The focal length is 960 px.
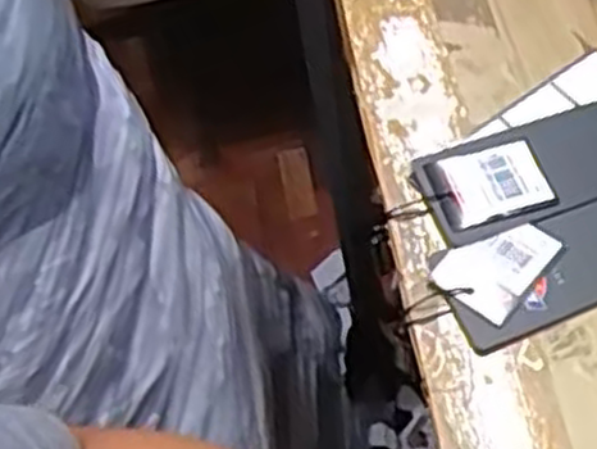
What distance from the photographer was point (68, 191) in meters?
0.690

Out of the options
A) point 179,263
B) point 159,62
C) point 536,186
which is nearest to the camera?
point 536,186

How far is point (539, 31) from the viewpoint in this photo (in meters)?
0.469

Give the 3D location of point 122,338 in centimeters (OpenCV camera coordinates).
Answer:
(-13.9, 9.1, 77.8)

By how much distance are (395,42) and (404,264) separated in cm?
12.4

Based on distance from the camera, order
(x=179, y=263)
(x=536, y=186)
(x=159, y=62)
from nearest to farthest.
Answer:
(x=536, y=186) < (x=179, y=263) < (x=159, y=62)

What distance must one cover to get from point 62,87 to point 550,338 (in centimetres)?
41.9

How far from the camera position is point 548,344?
1.241ft

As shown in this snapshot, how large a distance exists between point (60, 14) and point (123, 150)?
0.433 feet

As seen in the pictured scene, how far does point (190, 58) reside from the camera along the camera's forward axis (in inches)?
68.57

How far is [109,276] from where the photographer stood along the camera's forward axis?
2.511ft

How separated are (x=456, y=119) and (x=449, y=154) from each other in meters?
0.024

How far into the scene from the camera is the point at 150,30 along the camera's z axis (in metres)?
1.687

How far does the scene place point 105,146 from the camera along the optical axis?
2.560 feet

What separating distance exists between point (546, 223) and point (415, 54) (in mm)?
113

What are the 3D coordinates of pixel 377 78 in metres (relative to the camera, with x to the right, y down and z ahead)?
(0.039, -0.070, 0.462)

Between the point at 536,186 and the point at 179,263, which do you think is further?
the point at 179,263

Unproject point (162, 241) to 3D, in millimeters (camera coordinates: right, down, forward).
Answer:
(-120, 16, 871)

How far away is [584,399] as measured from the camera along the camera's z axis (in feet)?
1.202

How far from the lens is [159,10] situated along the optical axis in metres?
1.661

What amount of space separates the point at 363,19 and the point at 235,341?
0.595 meters

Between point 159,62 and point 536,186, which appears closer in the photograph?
point 536,186
